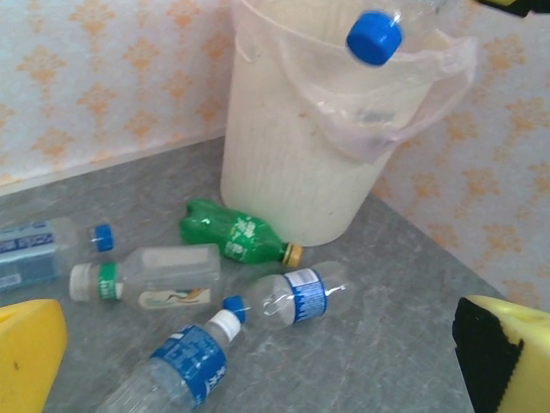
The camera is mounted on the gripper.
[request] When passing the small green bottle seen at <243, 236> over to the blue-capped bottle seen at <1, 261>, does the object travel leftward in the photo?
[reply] yes
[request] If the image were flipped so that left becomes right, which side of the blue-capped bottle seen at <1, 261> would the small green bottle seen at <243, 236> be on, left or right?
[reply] left
